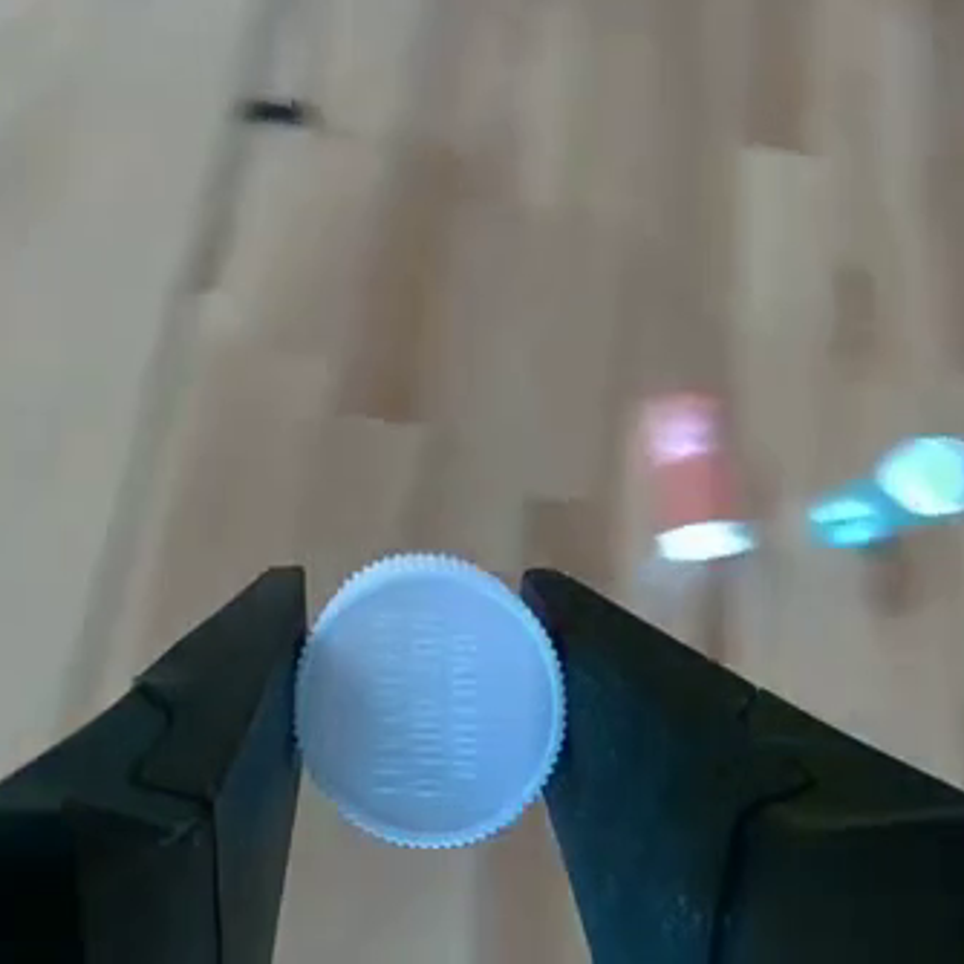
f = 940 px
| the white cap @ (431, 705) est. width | 1.0 inches. |
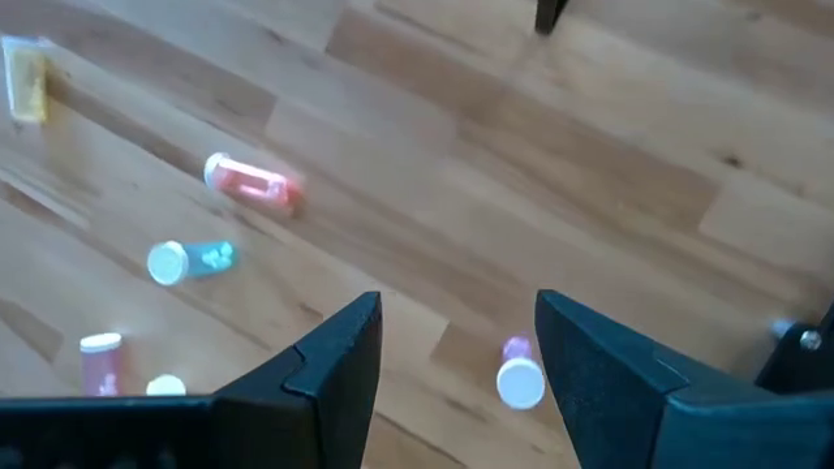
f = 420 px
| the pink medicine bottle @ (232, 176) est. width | 1.0 inches. |
